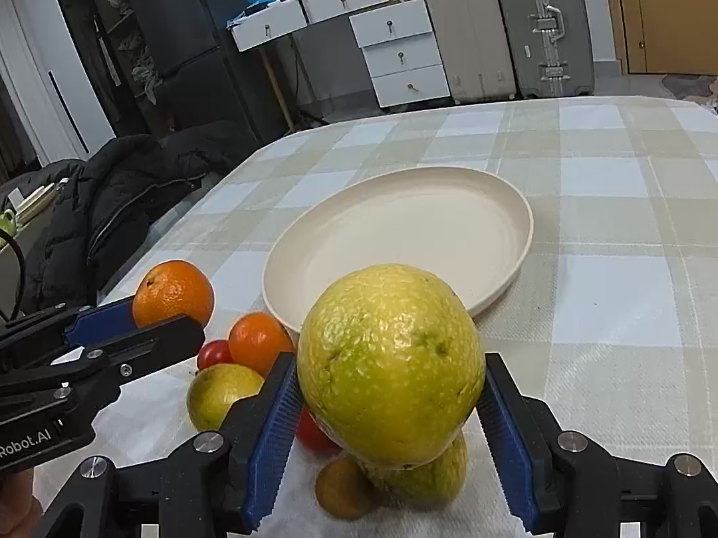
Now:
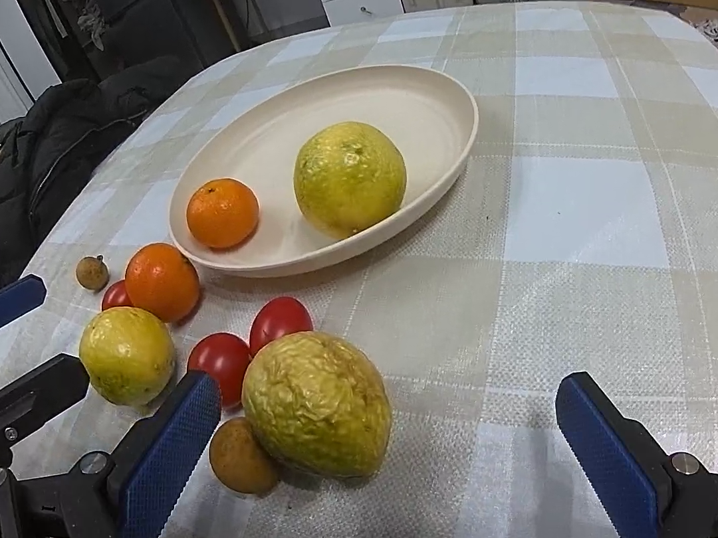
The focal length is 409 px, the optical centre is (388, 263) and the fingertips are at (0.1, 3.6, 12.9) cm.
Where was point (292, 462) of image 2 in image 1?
[393, 487]
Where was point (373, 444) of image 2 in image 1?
[456, 478]
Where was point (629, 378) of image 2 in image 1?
[646, 431]
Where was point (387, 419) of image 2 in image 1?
[466, 459]
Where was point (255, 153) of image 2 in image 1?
[336, 234]
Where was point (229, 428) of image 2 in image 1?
[335, 463]
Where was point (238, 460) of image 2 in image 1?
[338, 489]
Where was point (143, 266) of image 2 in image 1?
[248, 332]
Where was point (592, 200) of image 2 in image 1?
[621, 292]
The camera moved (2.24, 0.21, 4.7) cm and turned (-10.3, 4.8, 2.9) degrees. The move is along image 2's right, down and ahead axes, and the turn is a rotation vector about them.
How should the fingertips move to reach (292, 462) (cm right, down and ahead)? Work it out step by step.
Match in image 1: (393, 487)
Lens distortion: too large to triangulate
Estimated depth ≈ 11.2 cm
Right of the camera ≈ -2.9 cm
Down from the camera ≈ 6.1 cm
Offset = (right, down, depth) − fingertips = (-2.9, 6.1, 11.2) − (0.1, 3.6, 12.9) = (-3.0, 2.5, -1.7) cm
If I closed now, would that point be between the fingertips? no
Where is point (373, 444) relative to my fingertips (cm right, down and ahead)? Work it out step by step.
Match in image 1: (456, 478)
Lens distortion: too large to triangulate
Estimated depth ≈ 11.4 cm
Right of the camera ≈ -0.5 cm
Down from the camera ≈ 5.4 cm
Offset = (right, down, depth) − fingertips = (-0.5, 5.4, 11.4) − (0.1, 3.6, 12.9) = (-0.6, 1.8, -1.5) cm
If I closed now, would that point be between the fingertips? maybe
